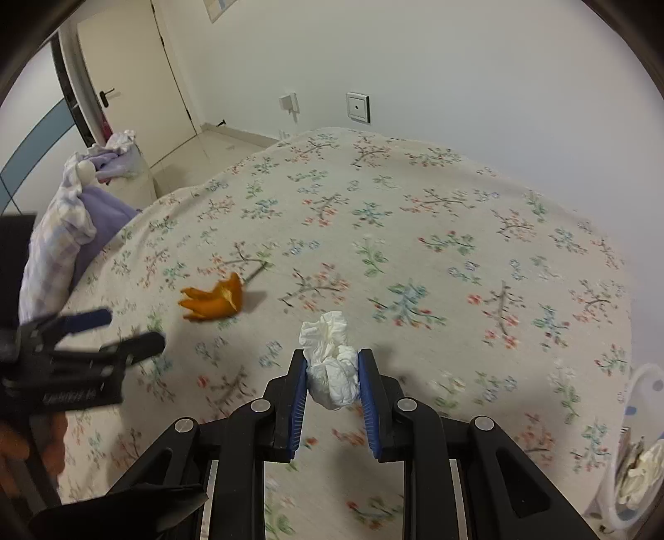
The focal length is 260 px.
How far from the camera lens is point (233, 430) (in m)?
0.06

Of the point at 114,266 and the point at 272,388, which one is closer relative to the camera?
the point at 272,388

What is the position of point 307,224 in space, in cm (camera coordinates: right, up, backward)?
(-2.7, 6.8, -25.3)

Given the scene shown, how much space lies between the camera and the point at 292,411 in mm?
76

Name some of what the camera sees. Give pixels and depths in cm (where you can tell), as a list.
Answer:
- door [137,83]
- purple checked quilt [58,233]
- peel [214,301]: 19.2 cm
- crumpled white tissue [332,366]: 10.8 cm
- socket [358,107]: 58.3 cm
- bedspread [415,249]: 21.3 cm

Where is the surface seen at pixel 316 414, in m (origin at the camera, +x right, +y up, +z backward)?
(-0.011, -0.076, -0.145)

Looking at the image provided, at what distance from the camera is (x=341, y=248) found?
22.7cm

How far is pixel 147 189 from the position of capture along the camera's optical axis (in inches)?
41.94

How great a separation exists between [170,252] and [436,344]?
0.29 metres

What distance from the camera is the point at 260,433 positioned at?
6.8 cm

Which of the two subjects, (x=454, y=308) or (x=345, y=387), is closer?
(x=345, y=387)

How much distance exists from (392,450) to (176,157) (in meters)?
2.49

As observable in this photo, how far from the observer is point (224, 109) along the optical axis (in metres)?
1.41

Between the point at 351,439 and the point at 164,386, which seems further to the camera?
the point at 164,386

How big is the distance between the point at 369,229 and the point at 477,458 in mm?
212

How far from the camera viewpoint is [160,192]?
50.84 inches

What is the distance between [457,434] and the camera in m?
0.07

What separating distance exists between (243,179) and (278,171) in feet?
0.17
